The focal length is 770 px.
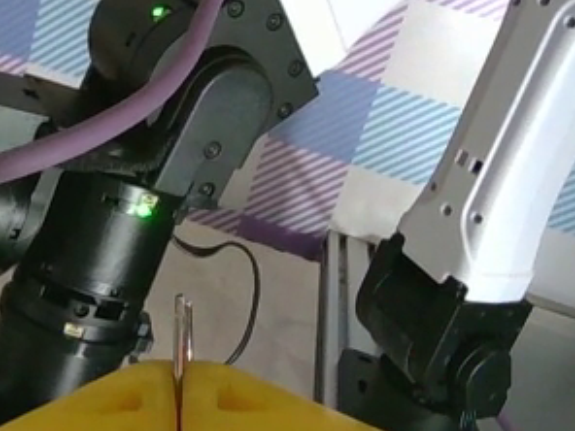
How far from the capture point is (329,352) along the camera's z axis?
61.6cm

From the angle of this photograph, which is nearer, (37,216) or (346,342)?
(37,216)

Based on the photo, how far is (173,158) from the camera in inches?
10.31

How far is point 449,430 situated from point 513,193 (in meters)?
0.149

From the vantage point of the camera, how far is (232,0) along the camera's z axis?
25.7 centimetres

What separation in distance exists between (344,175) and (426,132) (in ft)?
0.297

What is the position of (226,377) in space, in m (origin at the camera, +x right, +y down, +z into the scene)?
(-0.007, 0.018, 0.088)

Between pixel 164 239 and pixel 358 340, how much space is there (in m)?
0.377

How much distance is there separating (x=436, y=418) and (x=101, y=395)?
41.1 cm

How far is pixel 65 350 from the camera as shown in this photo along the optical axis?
0.934ft

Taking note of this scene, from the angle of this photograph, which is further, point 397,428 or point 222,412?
point 397,428

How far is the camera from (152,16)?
0.865 ft

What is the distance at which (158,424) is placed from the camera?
0.077 metres

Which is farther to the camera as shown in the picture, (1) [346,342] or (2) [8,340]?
(1) [346,342]

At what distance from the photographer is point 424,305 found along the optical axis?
44.6 centimetres

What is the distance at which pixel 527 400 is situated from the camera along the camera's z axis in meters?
0.650

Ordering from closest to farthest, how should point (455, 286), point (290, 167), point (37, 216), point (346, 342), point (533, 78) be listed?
point (37, 216) → point (533, 78) → point (455, 286) → point (346, 342) → point (290, 167)

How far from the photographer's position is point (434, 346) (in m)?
0.438

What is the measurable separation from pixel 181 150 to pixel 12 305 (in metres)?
0.094

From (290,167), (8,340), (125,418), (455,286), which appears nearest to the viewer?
(125,418)

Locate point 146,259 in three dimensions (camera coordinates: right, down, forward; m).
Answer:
(-0.054, 0.017, 0.291)

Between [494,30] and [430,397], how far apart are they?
1.312ft

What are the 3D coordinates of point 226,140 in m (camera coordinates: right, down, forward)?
(-0.022, -0.026, 0.269)
